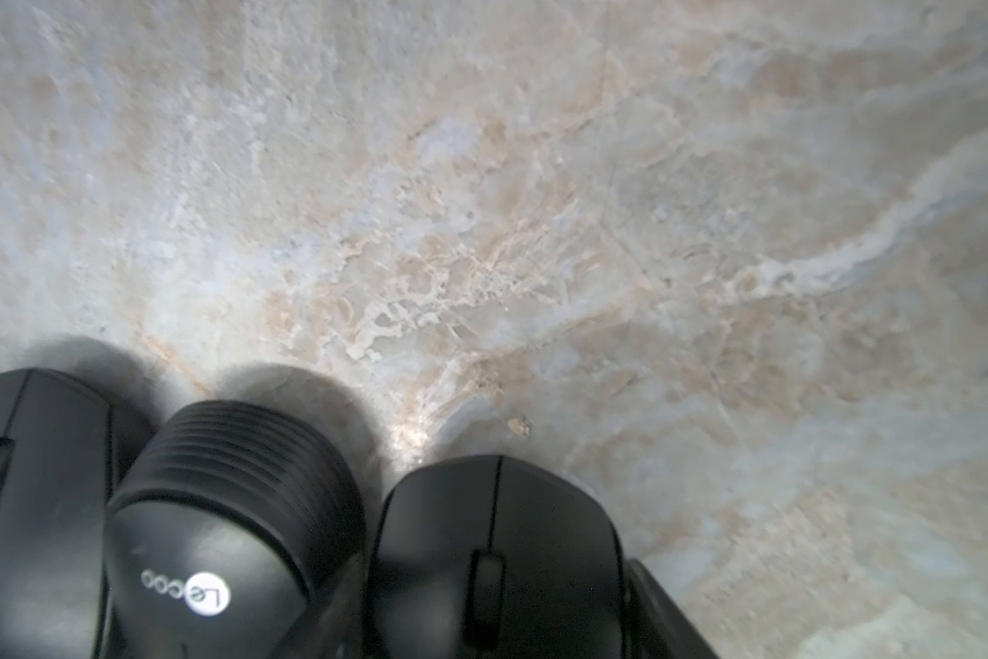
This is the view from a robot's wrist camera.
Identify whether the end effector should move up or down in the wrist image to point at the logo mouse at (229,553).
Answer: I'd say up.
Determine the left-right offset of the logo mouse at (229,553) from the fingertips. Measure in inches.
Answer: 2.4in left, approximately.
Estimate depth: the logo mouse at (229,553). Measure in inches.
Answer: It's about 3.5in away.
